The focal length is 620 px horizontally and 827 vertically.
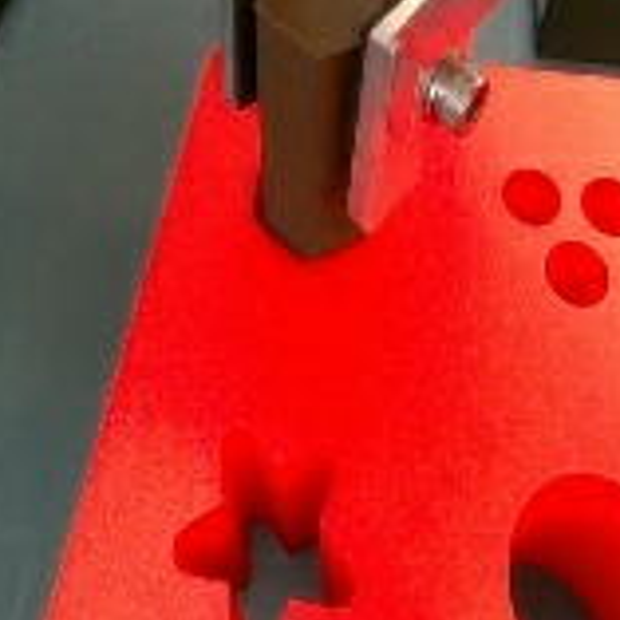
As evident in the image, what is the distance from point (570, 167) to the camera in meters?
0.168

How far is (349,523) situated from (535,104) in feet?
0.350

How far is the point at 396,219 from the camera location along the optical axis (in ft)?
0.533

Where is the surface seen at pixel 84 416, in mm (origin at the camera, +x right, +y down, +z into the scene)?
(-72, 25, 195)

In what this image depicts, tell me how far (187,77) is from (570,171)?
0.159 m

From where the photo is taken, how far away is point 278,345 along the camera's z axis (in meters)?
0.148

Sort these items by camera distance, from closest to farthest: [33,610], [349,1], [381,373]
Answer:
[349,1], [381,373], [33,610]

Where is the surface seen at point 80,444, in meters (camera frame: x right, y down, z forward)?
(-0.071, 0.031, 0.191)

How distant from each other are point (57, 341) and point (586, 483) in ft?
0.531

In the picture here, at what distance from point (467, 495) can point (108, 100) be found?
193mm

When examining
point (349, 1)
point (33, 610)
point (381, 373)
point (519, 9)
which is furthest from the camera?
point (519, 9)

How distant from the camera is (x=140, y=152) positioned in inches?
9.47

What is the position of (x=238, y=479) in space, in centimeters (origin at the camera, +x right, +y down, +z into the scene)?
(-1.7, 3.1, 15.1)

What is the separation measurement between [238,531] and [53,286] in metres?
0.107

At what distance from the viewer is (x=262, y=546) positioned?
0.178 m

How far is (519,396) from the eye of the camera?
0.141 meters

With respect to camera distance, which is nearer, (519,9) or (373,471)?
(373,471)

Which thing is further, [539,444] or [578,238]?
[578,238]

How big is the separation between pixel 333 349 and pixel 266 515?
0.150 ft

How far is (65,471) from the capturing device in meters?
0.188

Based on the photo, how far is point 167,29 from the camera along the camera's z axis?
0.888 feet

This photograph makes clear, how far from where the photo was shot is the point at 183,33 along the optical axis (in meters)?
0.269

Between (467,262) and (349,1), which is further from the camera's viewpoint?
(467,262)
